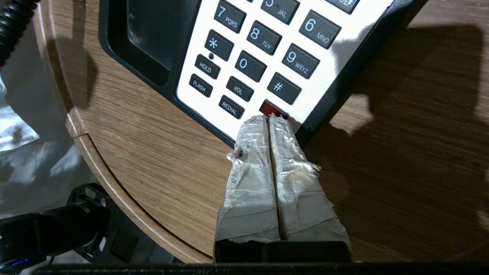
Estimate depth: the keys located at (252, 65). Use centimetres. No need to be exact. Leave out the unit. 11
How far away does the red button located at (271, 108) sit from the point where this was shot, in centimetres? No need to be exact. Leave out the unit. 12
